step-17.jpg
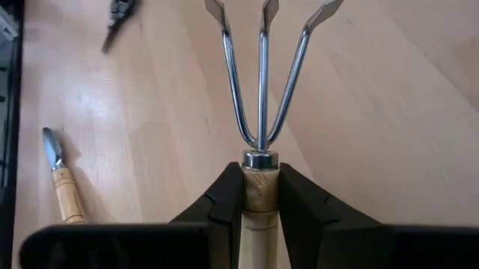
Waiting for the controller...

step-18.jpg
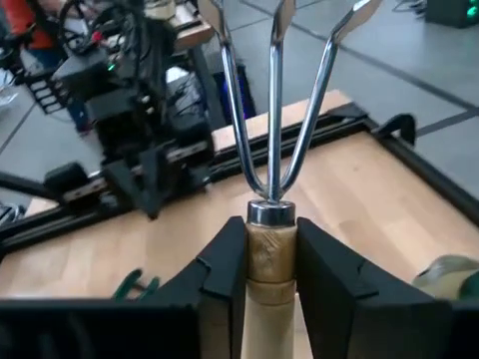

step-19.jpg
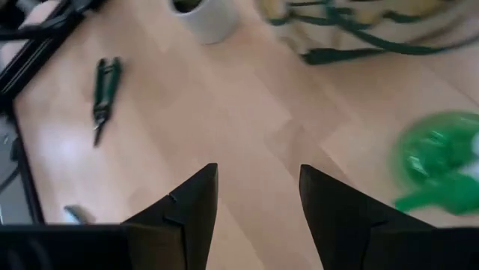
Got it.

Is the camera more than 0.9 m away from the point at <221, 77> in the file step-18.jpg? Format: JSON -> {"estimate": true}
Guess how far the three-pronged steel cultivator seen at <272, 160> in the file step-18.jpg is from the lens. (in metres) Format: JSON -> {"estimate_m": 0.102}
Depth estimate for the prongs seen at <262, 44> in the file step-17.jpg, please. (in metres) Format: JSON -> {"estimate_m": 0.096}
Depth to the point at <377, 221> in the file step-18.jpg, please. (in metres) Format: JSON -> {"estimate_m": 0.434}
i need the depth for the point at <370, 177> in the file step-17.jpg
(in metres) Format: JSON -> {"estimate_m": 0.140}
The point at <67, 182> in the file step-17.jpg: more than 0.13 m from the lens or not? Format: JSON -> {"estimate": true}
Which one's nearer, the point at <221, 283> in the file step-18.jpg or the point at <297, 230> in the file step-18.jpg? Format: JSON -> {"estimate": "point at <221, 283> in the file step-18.jpg"}
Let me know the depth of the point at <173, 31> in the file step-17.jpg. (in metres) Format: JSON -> {"estimate_m": 0.246}
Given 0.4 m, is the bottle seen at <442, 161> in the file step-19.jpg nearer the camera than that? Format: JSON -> {"estimate": true}
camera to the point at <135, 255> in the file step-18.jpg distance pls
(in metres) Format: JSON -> {"estimate_m": 0.504}
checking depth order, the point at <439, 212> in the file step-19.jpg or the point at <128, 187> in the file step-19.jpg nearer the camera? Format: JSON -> {"estimate": "point at <439, 212> in the file step-19.jpg"}
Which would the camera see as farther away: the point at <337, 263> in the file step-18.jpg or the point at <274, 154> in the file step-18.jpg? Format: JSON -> {"estimate": "point at <274, 154> in the file step-18.jpg"}
